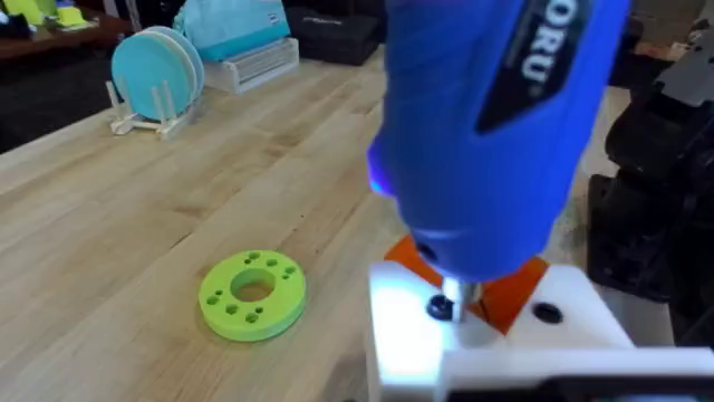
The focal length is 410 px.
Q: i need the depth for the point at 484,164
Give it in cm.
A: About 7.4cm
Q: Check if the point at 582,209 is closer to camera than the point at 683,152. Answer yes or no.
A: No
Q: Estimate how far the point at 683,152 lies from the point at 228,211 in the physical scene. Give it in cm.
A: About 43.4cm
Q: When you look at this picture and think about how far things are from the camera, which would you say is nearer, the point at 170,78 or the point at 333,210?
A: The point at 333,210
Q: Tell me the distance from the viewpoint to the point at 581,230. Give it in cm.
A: About 45.4cm
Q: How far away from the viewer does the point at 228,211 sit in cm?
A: About 45.1cm
